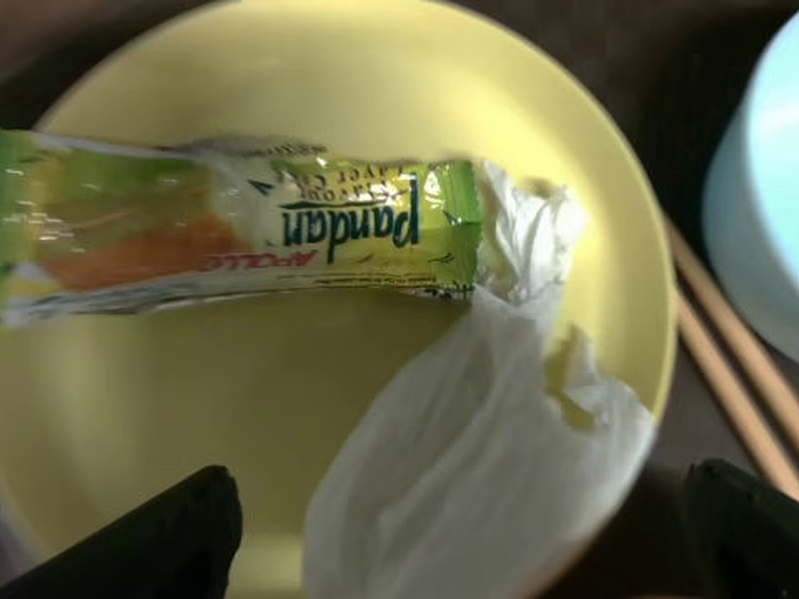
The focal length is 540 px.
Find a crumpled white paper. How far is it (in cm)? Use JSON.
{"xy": [488, 418], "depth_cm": 12.8}
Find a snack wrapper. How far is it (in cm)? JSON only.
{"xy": [223, 242], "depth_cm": 15.3}
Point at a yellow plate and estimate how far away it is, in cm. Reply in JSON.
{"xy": [307, 366], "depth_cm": 15.9}
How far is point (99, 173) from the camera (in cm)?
14.6
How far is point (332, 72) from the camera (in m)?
0.171
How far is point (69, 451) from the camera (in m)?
0.141
